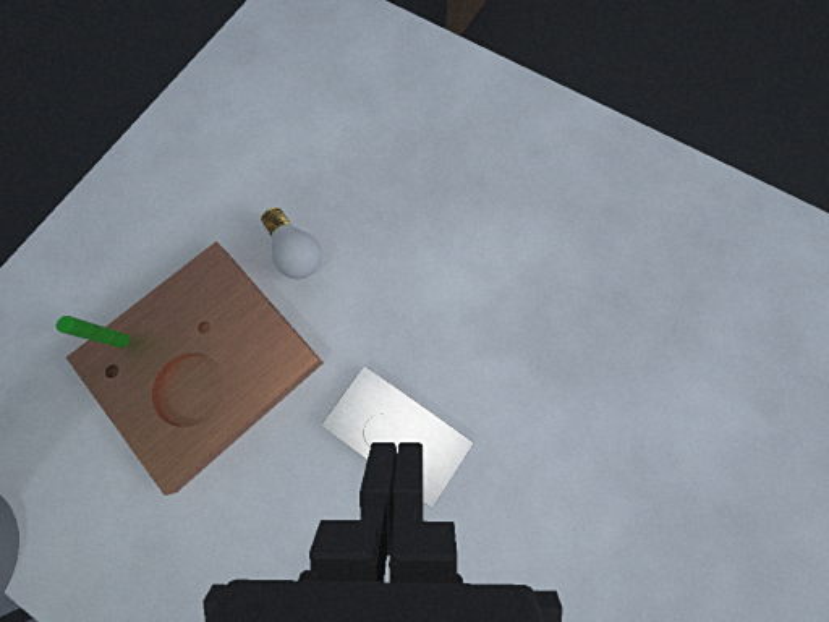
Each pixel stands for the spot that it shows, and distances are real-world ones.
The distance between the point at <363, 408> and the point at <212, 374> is 10 centimetres.
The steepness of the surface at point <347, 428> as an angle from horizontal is 0 degrees.
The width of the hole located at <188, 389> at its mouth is 5 centimetres.
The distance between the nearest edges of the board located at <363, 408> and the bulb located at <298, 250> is 7 centimetres.
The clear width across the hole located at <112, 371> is 1 centimetre.
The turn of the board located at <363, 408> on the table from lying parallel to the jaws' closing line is 34 degrees.
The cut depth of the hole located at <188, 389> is 1 centimetre.
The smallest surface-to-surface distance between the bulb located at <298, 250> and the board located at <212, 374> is 2 centimetres.
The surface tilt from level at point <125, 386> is 0 degrees.
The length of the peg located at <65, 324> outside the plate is 5 centimetres.
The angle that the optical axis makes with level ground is 75 degrees.
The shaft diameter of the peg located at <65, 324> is 1 centimetre.
